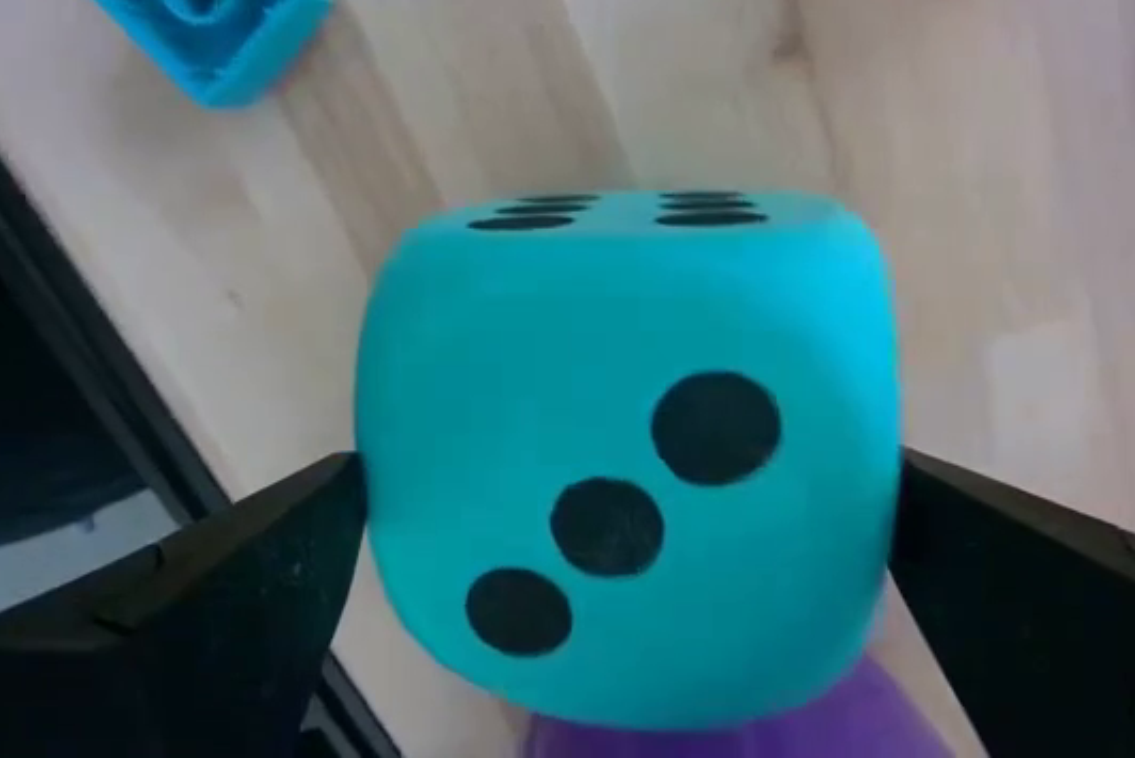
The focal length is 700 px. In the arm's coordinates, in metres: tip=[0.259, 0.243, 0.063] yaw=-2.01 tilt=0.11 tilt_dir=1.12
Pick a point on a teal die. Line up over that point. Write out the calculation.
Teal die: at (626, 447)
Going straight down, the gripper lands at: (637, 486)
Gap right in the image ≈ -0.001 m
Gap up in the image ≈ 0.015 m
Image right, in the arm's axes = (cos(yaw), sin(yaw)) = (cos(-2.01), sin(-2.01)) = (-0.425, -0.905)
Image up, in the arm's axes = (-sin(yaw), cos(yaw)) = (0.905, -0.425)
Move = gap right × image right + gap up × image up = -0.001 × (-0.425, -0.905) + 0.015 × (0.905, -0.425) = (0.014, -0.005) m
New position = tip + move = (0.259, 0.243) + (0.014, -0.005) = (0.273, 0.238) m
Length of the move = √(0.014² + (-0.005)²) = 0.015 m
Lined up before the move (within 0.02 m)? 0.015 < 0.02, so yes
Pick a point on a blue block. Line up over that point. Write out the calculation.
Blue block: at (212, 30)
Going straight down, the gripper lands at: (637, 486)
Gap right in the image ≈ -0.086 m
Gap up in the image ≈ 0.070 m
Image right, in the arm's axes = (cos(yaw), sin(yaw)) = (cos(-2.01), sin(-2.01)) = (-0.425, -0.905)
Image up, in the arm's axes = (-sin(yaw), cos(yaw)) = (0.905, -0.425)
Move = gap right × image right + gap up × image up = -0.086 × (-0.425, -0.905) + 0.070 × (0.905, -0.425) = (0.100, 0.048) m
New position = tip + move = (0.259, 0.243) + (0.100, 0.048) = (0.359, 0.291) m
Length of the move = √(0.100² + 0.048²) = 0.111 m
Lined up before the move (within 0.02 m)? 0.111 ≥ 0.02, so no
